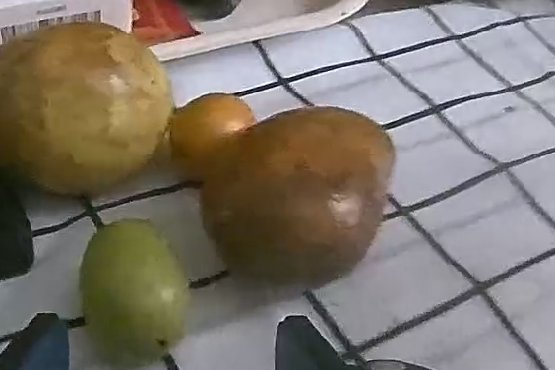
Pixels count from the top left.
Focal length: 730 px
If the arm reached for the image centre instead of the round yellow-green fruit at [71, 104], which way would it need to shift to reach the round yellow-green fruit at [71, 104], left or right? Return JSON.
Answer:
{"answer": "left"}
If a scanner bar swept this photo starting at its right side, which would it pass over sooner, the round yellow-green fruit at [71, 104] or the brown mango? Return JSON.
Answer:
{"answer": "the brown mango"}
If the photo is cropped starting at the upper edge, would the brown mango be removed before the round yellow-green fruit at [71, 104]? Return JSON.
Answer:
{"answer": "no"}
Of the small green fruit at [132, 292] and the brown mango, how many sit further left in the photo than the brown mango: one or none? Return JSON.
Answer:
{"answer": "one"}
